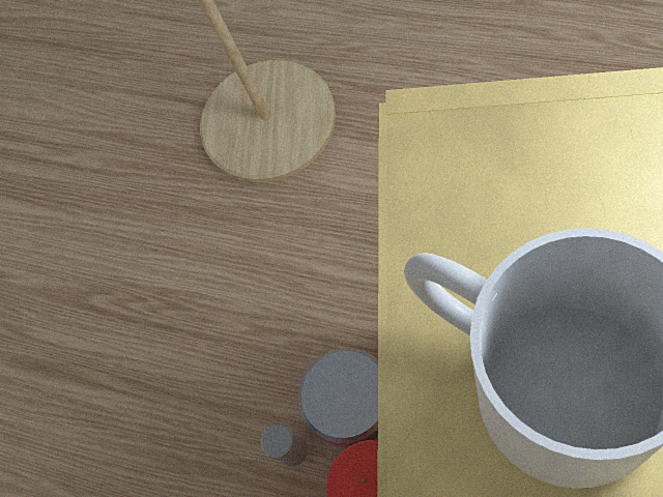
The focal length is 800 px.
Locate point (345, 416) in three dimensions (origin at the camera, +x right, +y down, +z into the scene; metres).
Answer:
(0.012, 0.147, 0.698)

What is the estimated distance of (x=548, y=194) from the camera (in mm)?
362

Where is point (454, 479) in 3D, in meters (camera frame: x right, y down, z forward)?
(0.050, 0.094, 0.323)

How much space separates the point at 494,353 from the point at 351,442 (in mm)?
382

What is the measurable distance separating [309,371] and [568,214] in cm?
40.5

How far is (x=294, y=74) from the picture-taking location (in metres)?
0.87

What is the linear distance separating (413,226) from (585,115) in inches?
3.84

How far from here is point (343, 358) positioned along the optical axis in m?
0.72

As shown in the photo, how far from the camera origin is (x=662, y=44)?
81.5 cm

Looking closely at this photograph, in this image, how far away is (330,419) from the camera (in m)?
0.70

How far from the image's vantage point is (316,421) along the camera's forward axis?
702mm

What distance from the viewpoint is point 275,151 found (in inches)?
33.11

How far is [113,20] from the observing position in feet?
3.19

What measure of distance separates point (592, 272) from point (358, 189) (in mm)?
533

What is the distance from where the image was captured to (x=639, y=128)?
0.37m

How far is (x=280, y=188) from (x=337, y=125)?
0.302 feet

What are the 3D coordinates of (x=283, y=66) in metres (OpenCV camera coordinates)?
(-0.053, -0.199, 0.881)
